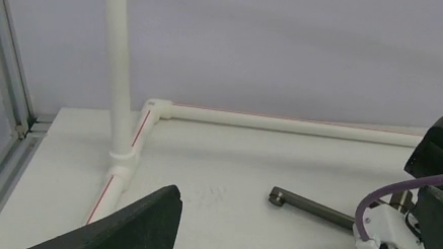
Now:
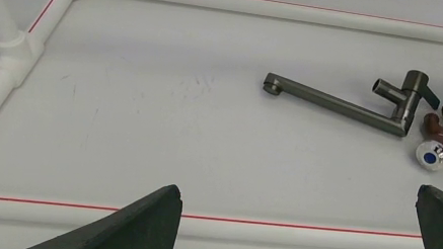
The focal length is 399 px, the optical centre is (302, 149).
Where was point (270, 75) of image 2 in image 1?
[275, 188]
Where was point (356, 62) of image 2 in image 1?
[349, 180]
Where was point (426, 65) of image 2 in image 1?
hidden
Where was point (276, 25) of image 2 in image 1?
[281, 148]
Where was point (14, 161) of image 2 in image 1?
out of view
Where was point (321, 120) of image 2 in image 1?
[318, 228]
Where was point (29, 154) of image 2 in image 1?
hidden
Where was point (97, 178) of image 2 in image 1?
out of view
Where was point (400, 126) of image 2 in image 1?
hidden
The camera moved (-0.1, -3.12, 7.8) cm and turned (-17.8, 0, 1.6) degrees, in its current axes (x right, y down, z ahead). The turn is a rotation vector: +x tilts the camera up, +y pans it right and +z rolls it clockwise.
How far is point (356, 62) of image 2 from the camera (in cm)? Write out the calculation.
Same point in image 1: (349, 180)
Lens distortion: small
Without the rotation = (349, 180) rotated by (17.8, 0, -1.6) degrees = (349, 53)
Shift in y = 53 - 62 = -9 px, too small to triangulate
Estimated depth ≈ 59.6 cm
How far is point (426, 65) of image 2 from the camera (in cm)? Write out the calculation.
Same point in image 1: hidden, so can't triangulate
Estimated depth ≈ 61.9 cm
